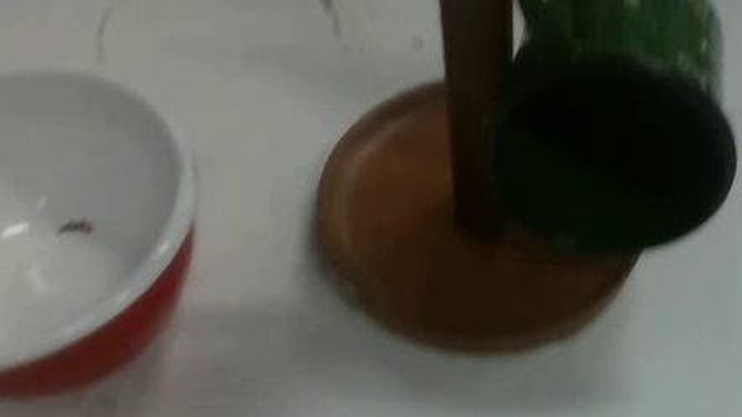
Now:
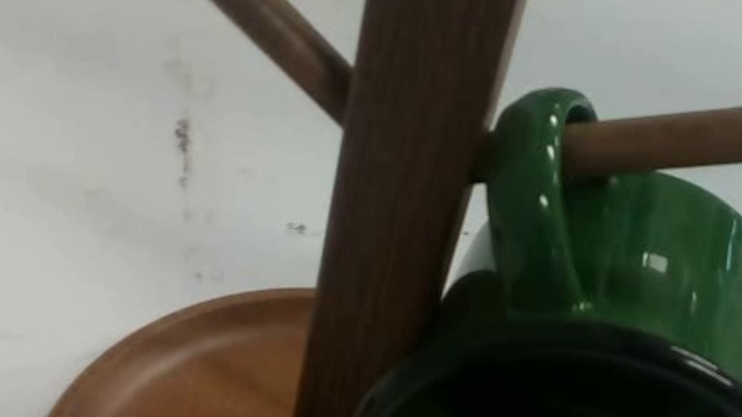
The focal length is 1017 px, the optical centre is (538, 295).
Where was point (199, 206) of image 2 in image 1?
[352, 45]
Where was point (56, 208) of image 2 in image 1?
[268, 70]
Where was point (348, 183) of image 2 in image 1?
[446, 11]
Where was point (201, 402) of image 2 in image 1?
[396, 164]
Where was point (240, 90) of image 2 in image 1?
out of view
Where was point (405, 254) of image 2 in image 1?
[485, 41]
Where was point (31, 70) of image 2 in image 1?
out of view
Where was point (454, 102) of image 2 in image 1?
out of view
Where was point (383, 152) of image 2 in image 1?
out of view
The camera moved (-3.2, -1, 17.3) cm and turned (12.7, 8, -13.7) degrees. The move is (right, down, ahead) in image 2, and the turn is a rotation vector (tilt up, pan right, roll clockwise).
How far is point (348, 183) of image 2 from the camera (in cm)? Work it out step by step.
Same point in image 1: (446, 11)
Lens distortion: small
With the camera's turn undone = (446, 11) rotated by (-12.7, -8, 13.7) degrees = (350, 209)
Disparity in y = 209 − 183 = 26 px
Pixels from centre = 209 − 295 = -86 px
Depth = (focal length × move down − pixels from centre × move ahead) / disparity = (1017 × (-1) − (-86) × 17.3) / 26 = (-1017 − (-1487.8)) / 26 = 470.8 / 26 = 18.1 cm
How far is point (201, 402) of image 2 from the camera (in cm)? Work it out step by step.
Same point in image 1: (396, 164)
Lens distortion: small
With the camera's turn undone = (396, 164) rotated by (-12.7, -8, 13.7) degrees = (259, 340)
Disparity in y = 340 − 402 = -62 px
Pixels from centre = 340 − 295 = 45 px
Depth = (focal length × move down − pixels from centre × move ahead) / disparity = (1017 × (-1) − 45 × 17.3) / (-62) = (-1017 − 778.5) / (-62) = -1795.5 / (-62) = 29.0 cm
